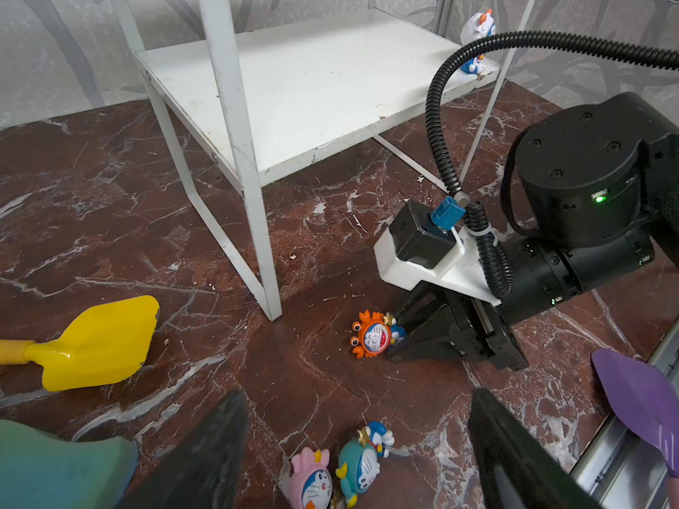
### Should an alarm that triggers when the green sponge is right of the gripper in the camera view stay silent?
yes

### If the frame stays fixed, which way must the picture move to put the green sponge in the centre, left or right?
right

